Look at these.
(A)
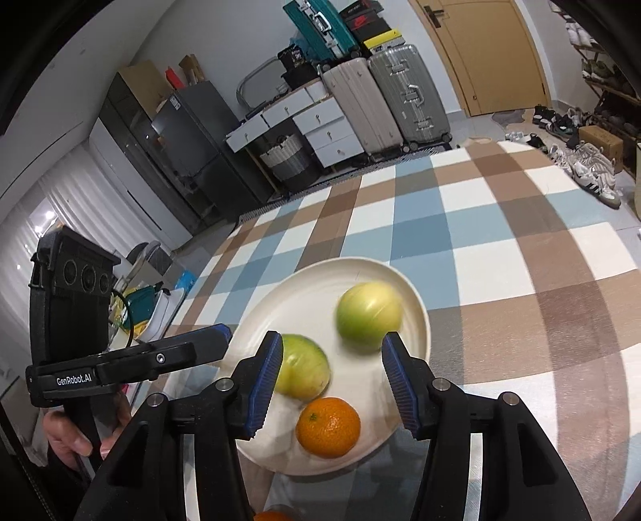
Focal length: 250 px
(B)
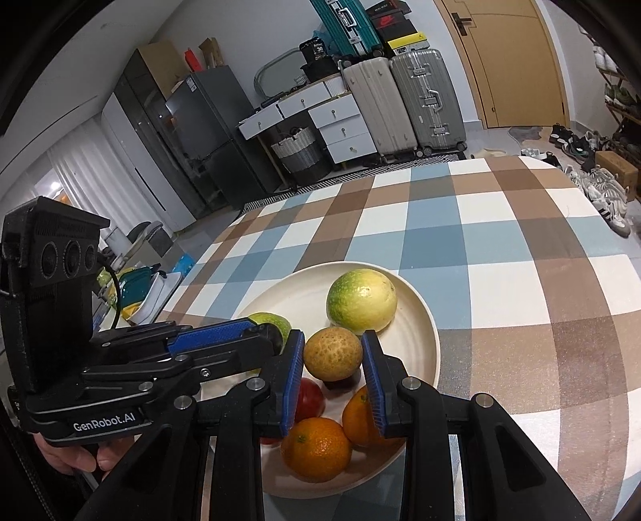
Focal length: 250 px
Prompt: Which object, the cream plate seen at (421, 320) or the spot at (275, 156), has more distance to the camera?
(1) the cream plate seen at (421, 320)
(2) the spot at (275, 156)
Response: (2)

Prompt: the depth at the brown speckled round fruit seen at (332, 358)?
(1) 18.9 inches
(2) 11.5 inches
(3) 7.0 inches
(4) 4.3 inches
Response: (4)

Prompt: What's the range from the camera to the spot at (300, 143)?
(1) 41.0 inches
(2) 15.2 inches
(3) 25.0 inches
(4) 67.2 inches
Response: (4)

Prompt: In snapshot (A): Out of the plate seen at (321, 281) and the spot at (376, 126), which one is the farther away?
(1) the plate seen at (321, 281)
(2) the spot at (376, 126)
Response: (2)

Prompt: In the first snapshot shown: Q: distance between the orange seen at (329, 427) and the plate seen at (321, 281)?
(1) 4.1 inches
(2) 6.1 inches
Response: (2)

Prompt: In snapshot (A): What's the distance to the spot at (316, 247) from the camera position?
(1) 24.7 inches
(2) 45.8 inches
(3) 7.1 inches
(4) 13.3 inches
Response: (4)

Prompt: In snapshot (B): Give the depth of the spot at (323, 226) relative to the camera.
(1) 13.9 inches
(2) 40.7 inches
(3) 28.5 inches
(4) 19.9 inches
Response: (1)

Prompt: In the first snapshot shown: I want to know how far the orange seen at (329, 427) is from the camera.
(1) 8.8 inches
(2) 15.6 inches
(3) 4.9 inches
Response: (3)

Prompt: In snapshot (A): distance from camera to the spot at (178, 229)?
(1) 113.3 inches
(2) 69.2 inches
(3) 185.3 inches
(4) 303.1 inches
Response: (1)

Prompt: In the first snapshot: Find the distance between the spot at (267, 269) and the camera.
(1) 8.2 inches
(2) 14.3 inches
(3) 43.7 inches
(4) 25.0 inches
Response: (2)

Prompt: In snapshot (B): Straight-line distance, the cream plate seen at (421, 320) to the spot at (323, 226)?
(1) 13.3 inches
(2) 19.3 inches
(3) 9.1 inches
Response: (3)

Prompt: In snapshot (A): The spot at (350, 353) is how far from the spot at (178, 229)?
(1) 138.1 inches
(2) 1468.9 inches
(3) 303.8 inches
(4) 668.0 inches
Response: (1)

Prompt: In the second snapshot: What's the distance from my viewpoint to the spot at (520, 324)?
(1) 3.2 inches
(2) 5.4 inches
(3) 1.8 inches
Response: (2)

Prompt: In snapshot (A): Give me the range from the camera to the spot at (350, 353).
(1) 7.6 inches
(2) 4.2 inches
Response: (1)

